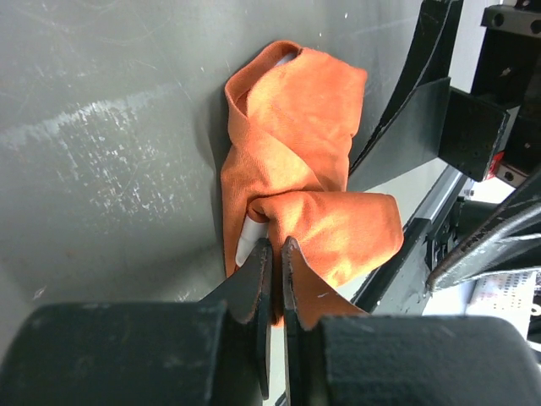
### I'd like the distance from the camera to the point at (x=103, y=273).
Maybe 105 mm.

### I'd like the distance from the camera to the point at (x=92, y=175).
Maybe 97 mm.

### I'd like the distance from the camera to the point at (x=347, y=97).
Maybe 164 mm.

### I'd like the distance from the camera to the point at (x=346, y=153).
Maybe 170 mm.

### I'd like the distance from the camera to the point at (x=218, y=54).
Maybe 125 mm.

